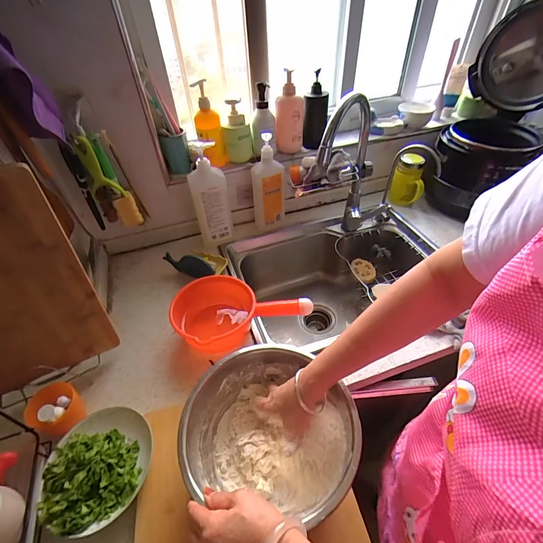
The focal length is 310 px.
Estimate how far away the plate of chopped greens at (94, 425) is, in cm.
50.4
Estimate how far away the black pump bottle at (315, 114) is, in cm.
91.3
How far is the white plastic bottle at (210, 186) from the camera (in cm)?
84.5
